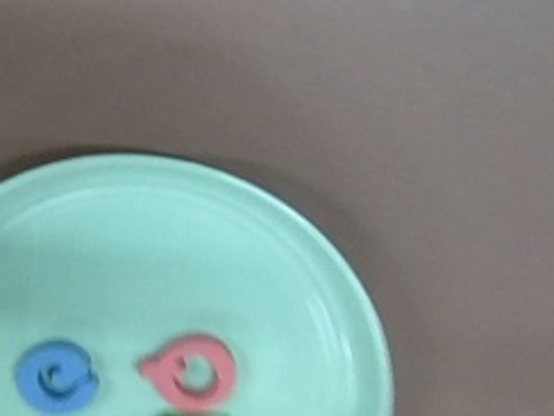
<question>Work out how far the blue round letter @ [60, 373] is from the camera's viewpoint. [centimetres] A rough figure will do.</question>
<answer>about 36 centimetres</answer>
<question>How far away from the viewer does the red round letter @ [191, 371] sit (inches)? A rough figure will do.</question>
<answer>about 14 inches</answer>
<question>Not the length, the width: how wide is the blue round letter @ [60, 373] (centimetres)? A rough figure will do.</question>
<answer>about 3 centimetres</answer>
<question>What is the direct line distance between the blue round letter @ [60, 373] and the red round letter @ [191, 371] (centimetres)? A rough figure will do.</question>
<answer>about 5 centimetres</answer>
